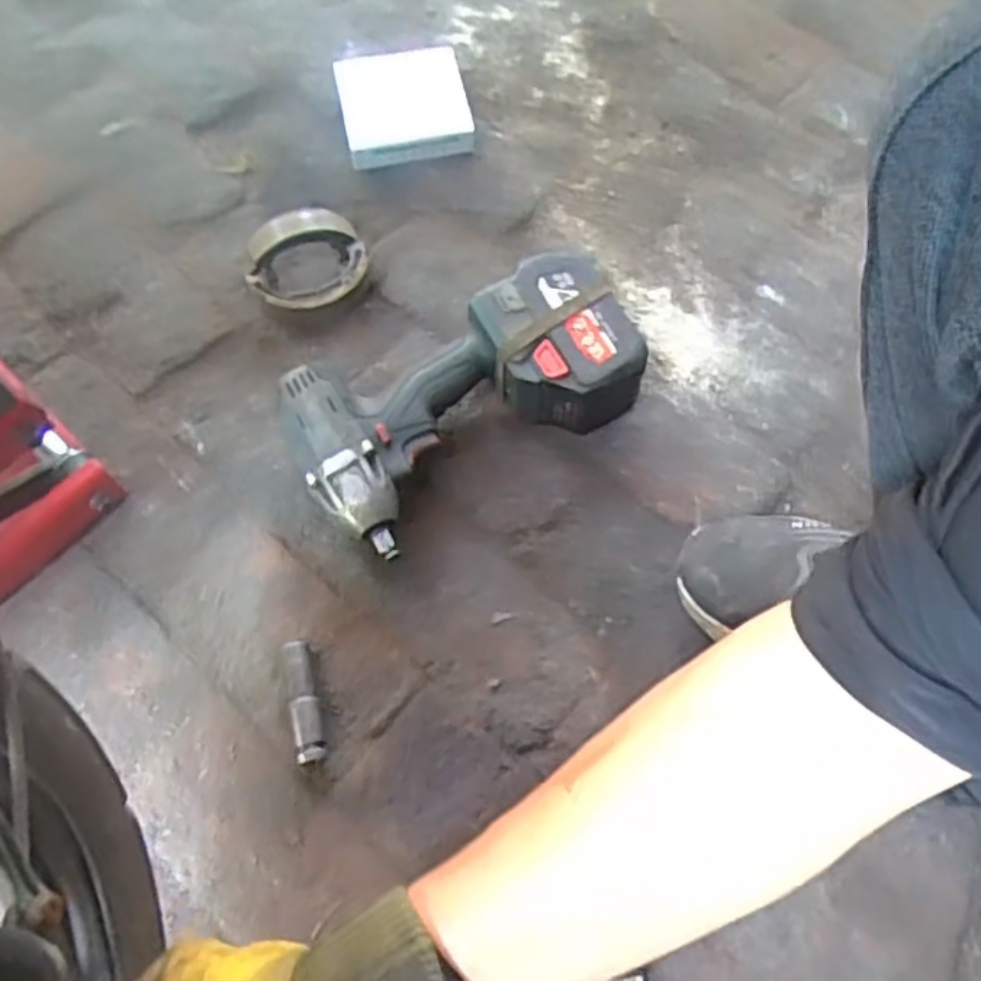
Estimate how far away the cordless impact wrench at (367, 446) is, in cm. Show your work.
Opposite edges: (305, 487), (618, 297)
Physical size across the line of sight ≈ 27.1 cm
Size in pixels = sqrt((618 - 305)^2 + (487 - 297)^2) = 366 px
Focal length ≈ 860 px
Distance from the camera = focal length * physical size / size in pixels = 860 * 27.1 / 366 = 63.7 cm
